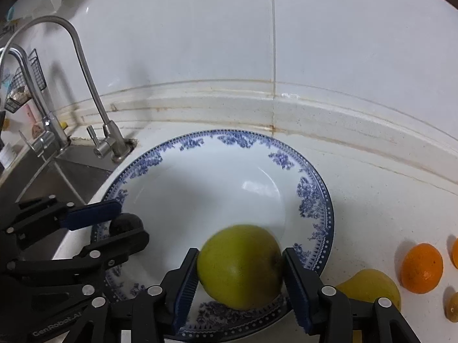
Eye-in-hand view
<question>From the camera's view, compared with the yellow fruit at [239, 263], is the faucet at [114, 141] right or left?</question>
<answer>left</answer>
<question>The faucet is where the blue-patterned white plate at [199, 184] has to end up. Which way does it move, left or right?</question>
<answer>left</answer>
<question>in the photo, does the yellow fruit at [239, 263] have to go down or up to get to the faucet?</question>
<answer>up</answer>
<question>Is the yellow fruit at [239, 263] less than 60 mm wide? Return a boolean.</question>
<answer>True</answer>
<question>Using the faucet as the baseline, is the yellow fruit at [239, 263] farther from the camera or closer to it?</question>
<answer>closer</answer>
<question>Okay, so there's the blue-patterned white plate at [199, 184]. Is the yellow fruit at [239, 263] closer to the camera than that, or farther?</question>
<answer>closer</answer>
<question>Which way, up or down in the image, would the yellow fruit at [239, 263] have to slide to end up at the blue-patterned white plate at [199, 184]?</question>
<answer>up</answer>
